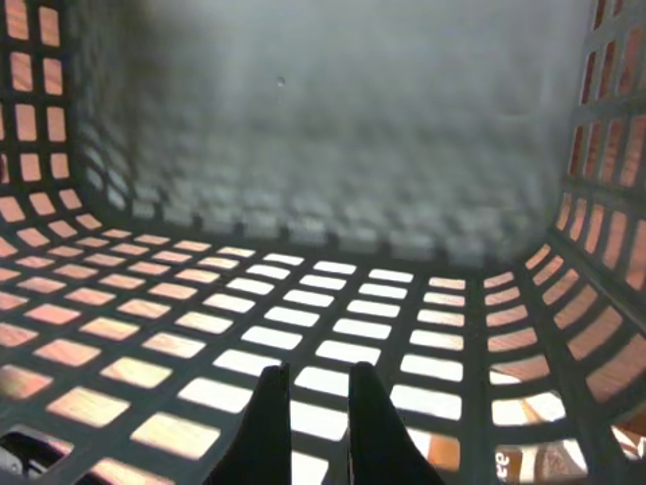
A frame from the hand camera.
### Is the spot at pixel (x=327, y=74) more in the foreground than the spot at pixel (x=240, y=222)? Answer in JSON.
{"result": true}

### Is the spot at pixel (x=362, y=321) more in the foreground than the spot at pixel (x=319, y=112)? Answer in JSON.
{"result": true}

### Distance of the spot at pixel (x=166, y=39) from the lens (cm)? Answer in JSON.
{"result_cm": 31.4}

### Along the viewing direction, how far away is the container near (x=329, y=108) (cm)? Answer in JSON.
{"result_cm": 28.5}

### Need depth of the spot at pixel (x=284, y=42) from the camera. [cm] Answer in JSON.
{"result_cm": 28.5}

